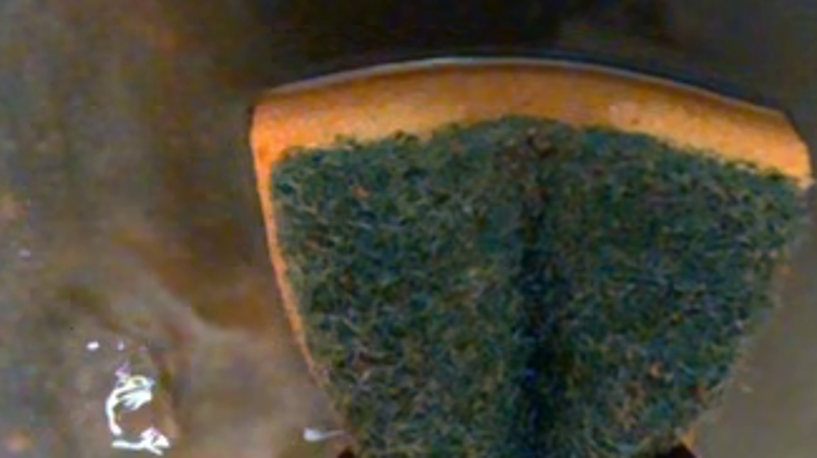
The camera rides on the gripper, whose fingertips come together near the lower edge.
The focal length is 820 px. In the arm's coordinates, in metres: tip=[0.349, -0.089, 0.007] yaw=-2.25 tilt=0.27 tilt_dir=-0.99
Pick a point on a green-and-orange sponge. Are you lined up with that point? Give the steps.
Green-and-orange sponge: at (539, 308)
Where the gripper would land: (513, 446)
Error right in the image ≈ 0.001 m
Error up in the image ≈ 0.023 m
Image right, in the arm's axes = (cos(yaw), sin(yaw)) = (cos(-2.25), sin(-2.25)) = (-0.628, -0.778)
Image up, in the arm's axes = (-sin(yaw), cos(yaw)) = (0.778, -0.628)
Move = error right · image right + error up · image up = 0.001 · (-0.628, -0.778) + 0.023 · (0.778, -0.628) = (0.017, -0.015) m
New position = tip + move = (0.349, -0.089) + (0.017, -0.015) = (0.366, -0.104) m
Distance to move = √(0.017² + (-0.015)²) = 0.023 m
Lined up (within 0.02 m)? 0.023 ≥ 0.02, so no
